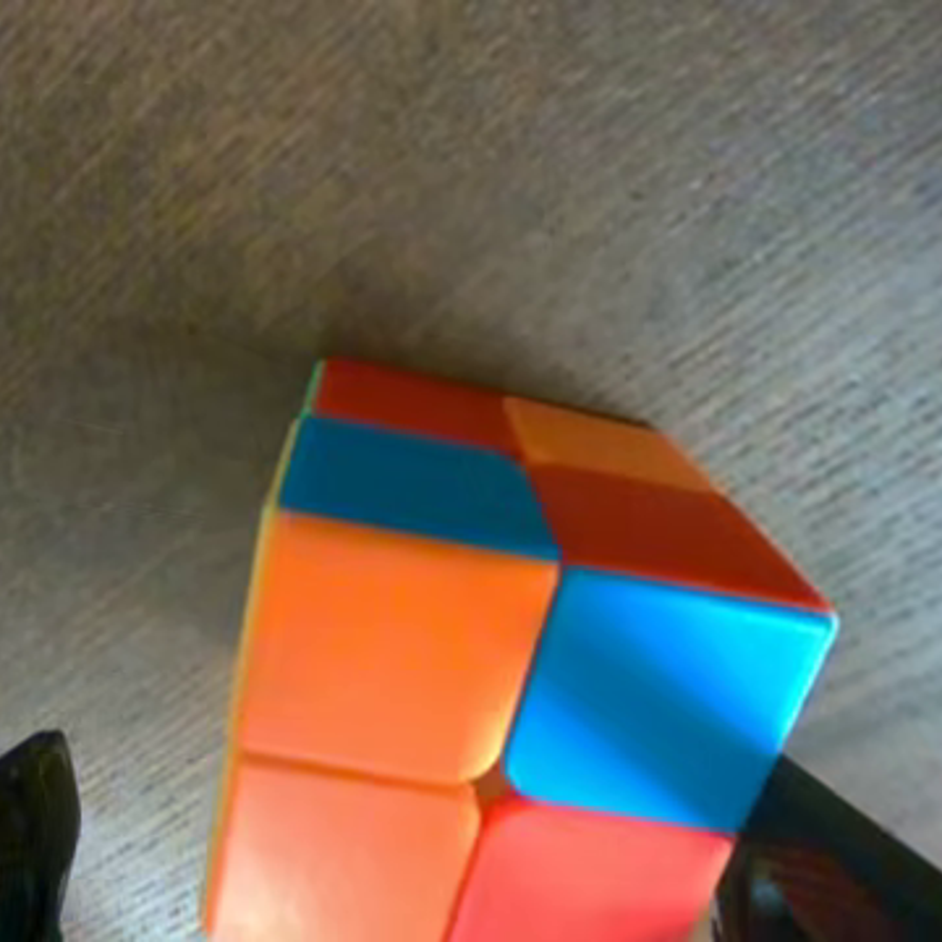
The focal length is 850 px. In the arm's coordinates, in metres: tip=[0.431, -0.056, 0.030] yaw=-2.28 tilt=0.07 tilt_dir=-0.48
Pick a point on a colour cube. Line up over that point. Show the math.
Colour cube: at (540, 637)
Going straight down, the gripper lands at: (364, 779)
Offset right in the picture ≈ 0.015 m
Offset up in the picture ≈ 0.027 m
Picture right, in the arm's axes = (cos(yaw), sin(yaw)) = (cos(-2.28), sin(-2.28)) = (-0.651, -0.759)
Picture up, in the arm's axes = (-sin(yaw), cos(yaw)) = (0.759, -0.651)
Move = offset right * picture right + offset up * picture up = 0.015 * (-0.651, -0.759) + 0.027 * (0.759, -0.651) = (0.011, -0.029) m
Goal = tip + move = (0.431, -0.056) + (0.011, -0.029) = (0.442, -0.085) m
Distance to move = sqrt(0.011^2 + (-0.029)^2) = 0.031 m
Lined up before the move (within 0.02 m)? 0.031 >= 0.02, so no
